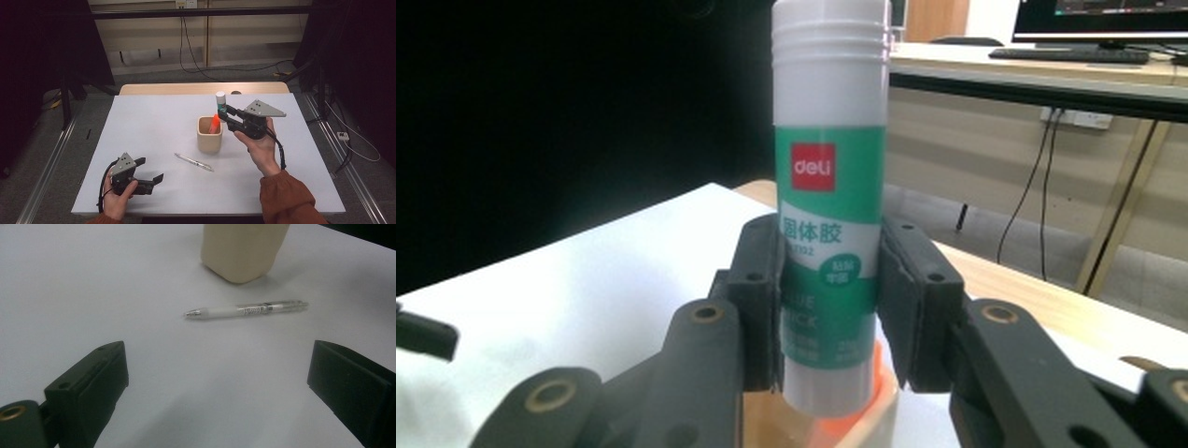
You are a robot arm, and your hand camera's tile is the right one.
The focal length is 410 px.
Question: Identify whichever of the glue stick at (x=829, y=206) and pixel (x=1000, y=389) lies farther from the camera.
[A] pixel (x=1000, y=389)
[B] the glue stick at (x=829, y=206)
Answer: B

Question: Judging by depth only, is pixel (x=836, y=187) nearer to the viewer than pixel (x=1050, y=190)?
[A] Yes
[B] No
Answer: A

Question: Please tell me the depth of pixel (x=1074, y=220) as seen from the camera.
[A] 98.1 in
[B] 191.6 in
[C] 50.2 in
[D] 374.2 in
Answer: C

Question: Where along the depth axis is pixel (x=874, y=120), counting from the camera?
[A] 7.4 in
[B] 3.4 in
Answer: B

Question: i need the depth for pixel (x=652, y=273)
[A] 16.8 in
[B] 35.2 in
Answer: A

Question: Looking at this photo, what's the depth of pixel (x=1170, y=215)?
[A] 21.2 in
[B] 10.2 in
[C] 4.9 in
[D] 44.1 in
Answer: D

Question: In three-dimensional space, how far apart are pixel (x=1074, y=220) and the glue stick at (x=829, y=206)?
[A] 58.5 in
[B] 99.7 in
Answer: A

